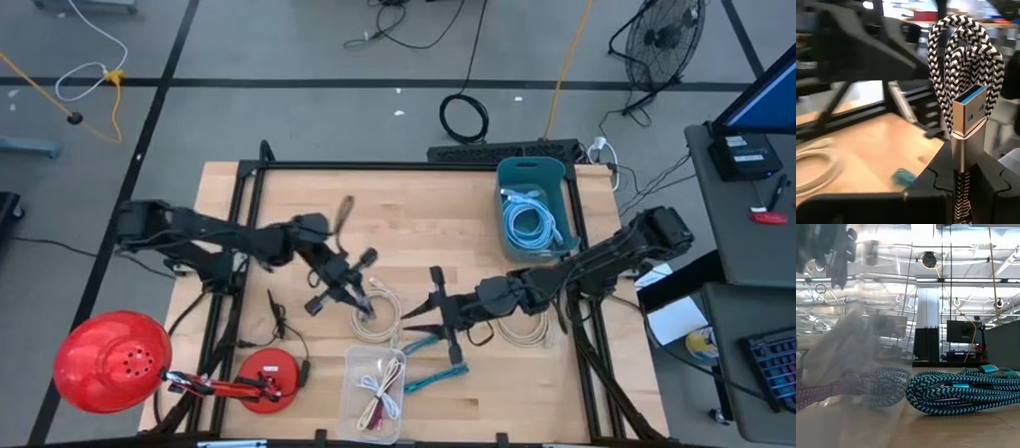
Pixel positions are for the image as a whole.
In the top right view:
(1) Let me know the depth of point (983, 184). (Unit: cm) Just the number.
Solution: 6.5
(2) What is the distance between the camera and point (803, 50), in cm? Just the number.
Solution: 16.6
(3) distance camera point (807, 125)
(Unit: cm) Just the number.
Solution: 59.4
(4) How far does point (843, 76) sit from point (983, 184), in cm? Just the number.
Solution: 14.2
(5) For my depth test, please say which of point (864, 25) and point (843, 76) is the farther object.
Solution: point (864, 25)
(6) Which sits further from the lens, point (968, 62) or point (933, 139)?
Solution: point (933, 139)
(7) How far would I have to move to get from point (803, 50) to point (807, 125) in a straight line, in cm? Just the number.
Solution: 47.5
